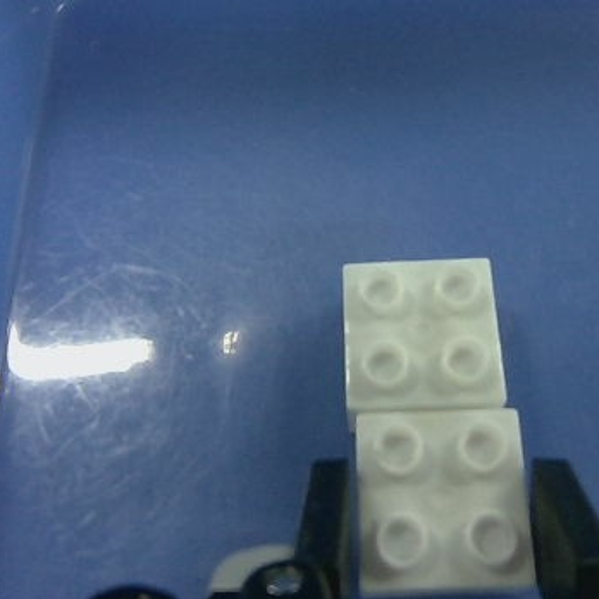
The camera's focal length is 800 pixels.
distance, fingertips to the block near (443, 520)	0.016m
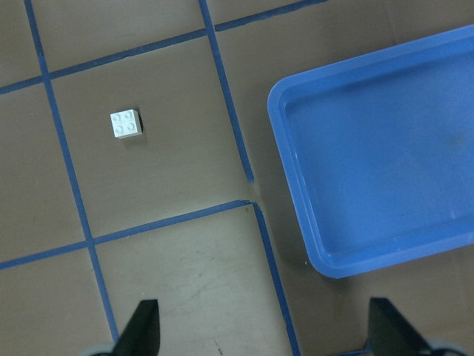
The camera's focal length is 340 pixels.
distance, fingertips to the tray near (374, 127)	0.370m
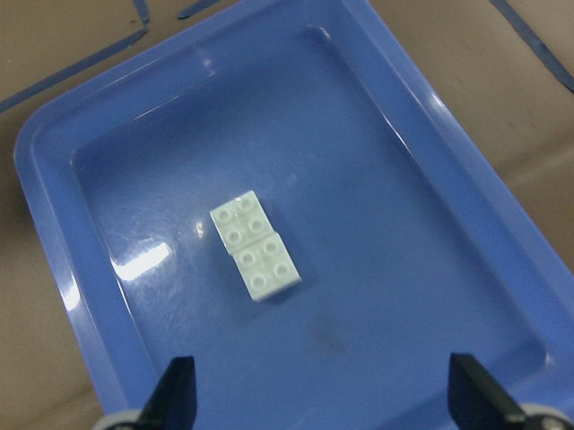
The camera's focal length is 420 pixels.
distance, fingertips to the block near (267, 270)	0.102m
